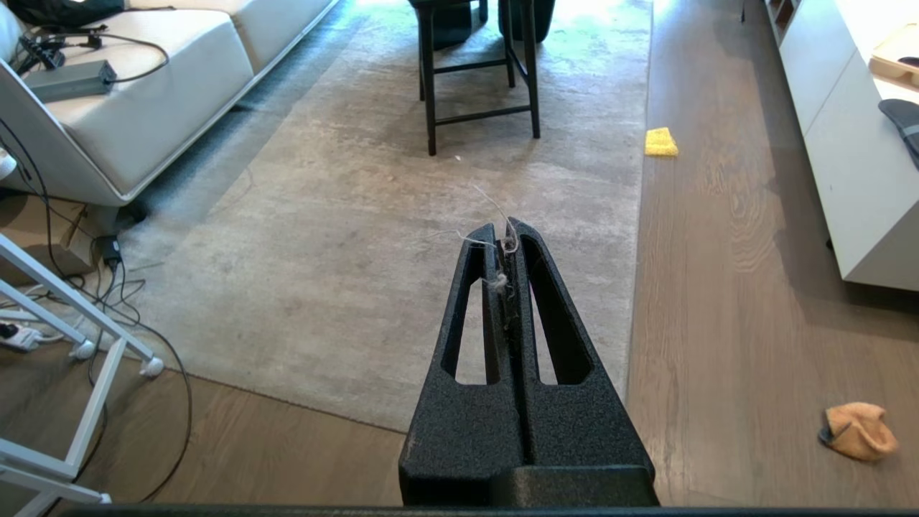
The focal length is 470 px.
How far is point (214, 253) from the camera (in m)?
1.493
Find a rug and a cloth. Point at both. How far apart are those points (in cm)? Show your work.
Rug: at (372, 236), depth ~ 149.4 cm
Cloth: at (858, 429), depth ~ 97.6 cm
Difference across the image ~ 120.7 cm
Depth difference = 149.4 - 97.6 = 51.8 cm
Distance = sqrt(difference across the image**2 + depth difference**2) = sqrt(120.7**2 + 51.8**2) = 131.3 cm
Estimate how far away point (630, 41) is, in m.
2.129
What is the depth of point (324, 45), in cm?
232.5
